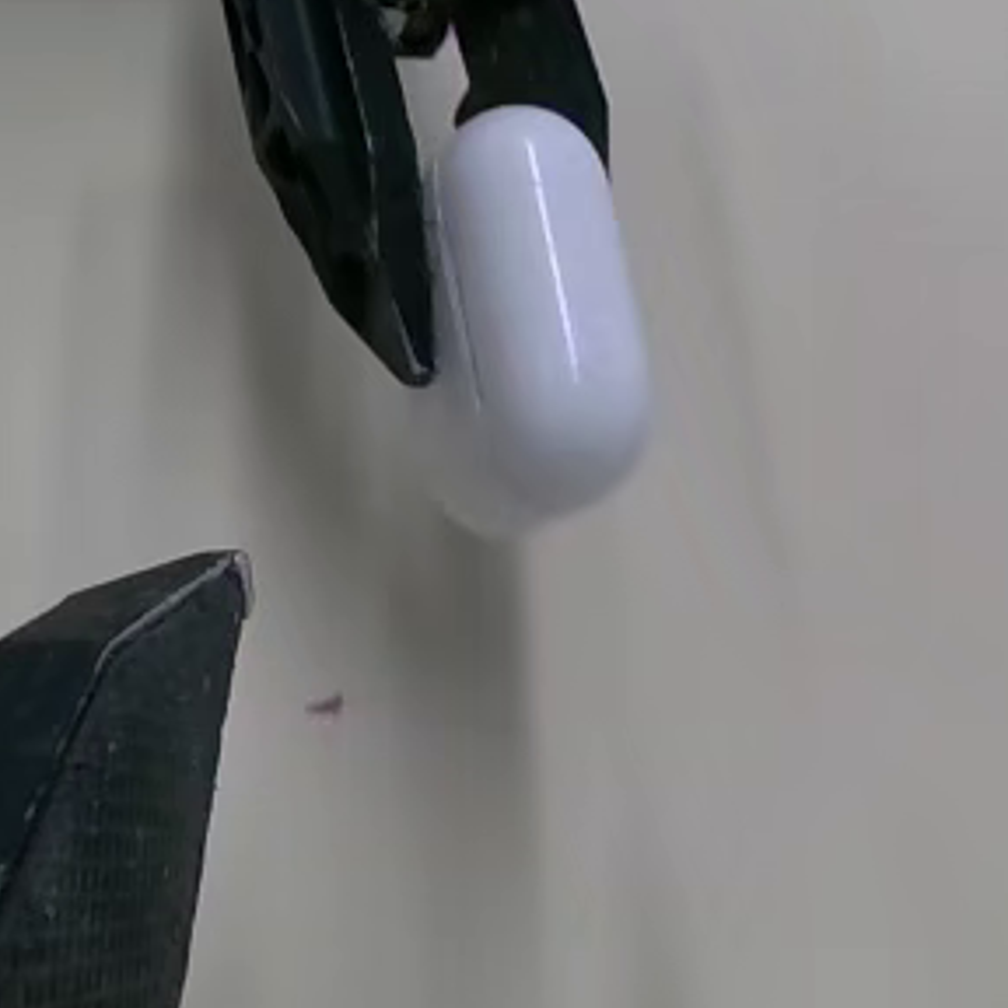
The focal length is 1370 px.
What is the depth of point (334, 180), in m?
0.172
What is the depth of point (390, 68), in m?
0.183
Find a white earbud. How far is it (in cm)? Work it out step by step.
Position in the image: (537, 407)
Edge pixels: (435, 322), (638, 322)
Apparent span = 638 - 435 = 203 px
Physical span ~ 2.5 cm
Distance = focal length * physical span / apparent span = 1370 * 2.5 / 203 = 16.9 cm
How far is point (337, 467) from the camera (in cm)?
26.0
